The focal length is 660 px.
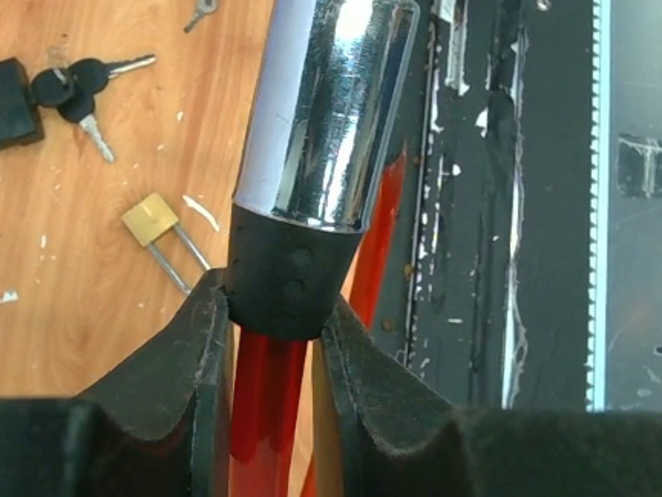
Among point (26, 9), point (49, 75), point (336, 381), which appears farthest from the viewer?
point (26, 9)

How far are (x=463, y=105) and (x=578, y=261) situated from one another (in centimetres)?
13.4

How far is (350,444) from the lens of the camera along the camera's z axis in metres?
0.070

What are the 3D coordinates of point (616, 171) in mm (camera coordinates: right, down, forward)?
(201, -55, 481)

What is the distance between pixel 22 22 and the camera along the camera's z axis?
454 mm

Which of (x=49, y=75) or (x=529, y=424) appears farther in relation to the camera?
(x=49, y=75)

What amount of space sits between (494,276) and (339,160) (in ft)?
1.211

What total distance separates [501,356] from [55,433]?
433mm

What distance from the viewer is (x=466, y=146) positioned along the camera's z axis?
474mm

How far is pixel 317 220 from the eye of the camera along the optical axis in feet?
0.348

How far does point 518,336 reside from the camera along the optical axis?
449 mm

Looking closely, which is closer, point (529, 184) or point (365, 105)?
point (365, 105)

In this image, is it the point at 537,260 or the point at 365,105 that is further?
the point at 537,260

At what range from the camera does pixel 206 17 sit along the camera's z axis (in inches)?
18.54

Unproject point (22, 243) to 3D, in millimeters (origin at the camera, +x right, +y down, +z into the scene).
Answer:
(-205, -3, 424)

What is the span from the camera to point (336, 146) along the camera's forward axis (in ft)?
0.342

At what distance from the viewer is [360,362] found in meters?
0.098

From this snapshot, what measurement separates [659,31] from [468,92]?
0.523 ft

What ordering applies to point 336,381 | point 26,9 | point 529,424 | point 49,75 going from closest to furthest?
point 529,424 → point 336,381 → point 49,75 → point 26,9

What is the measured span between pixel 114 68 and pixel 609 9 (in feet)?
1.220

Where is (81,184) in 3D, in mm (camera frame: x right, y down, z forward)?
(-169, -43, 437)

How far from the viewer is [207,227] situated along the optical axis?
441 mm

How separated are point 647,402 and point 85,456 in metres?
0.474
